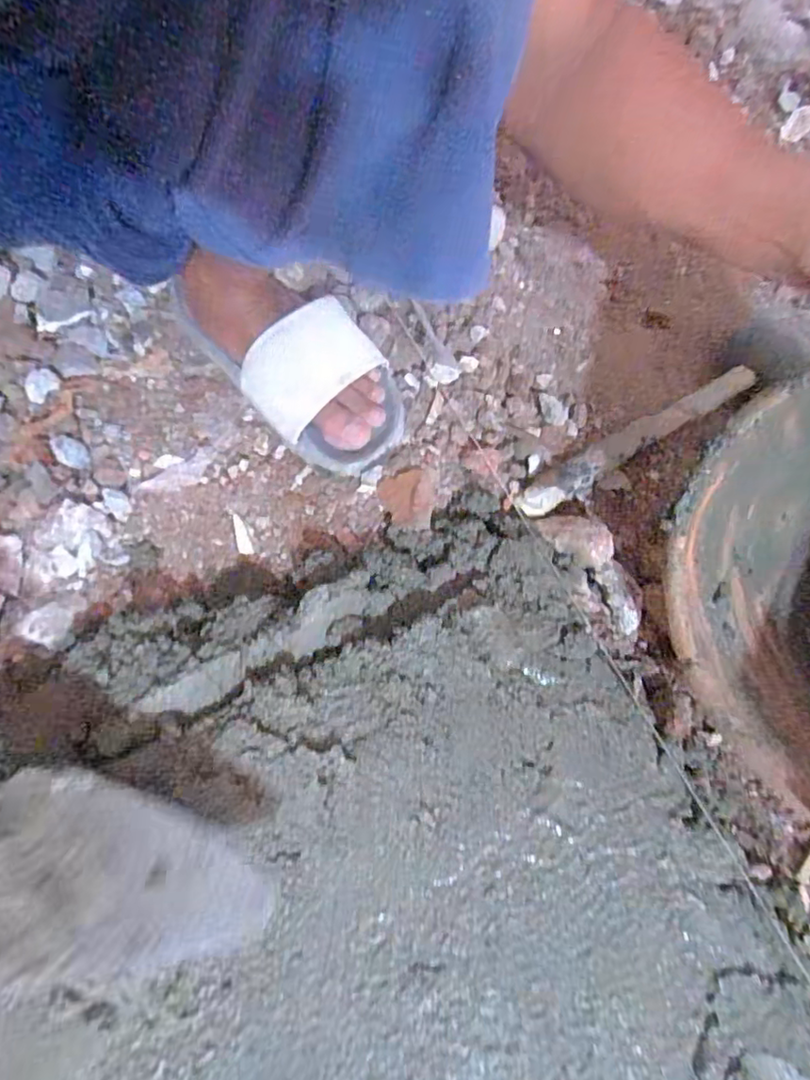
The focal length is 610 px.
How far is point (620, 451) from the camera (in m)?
0.504
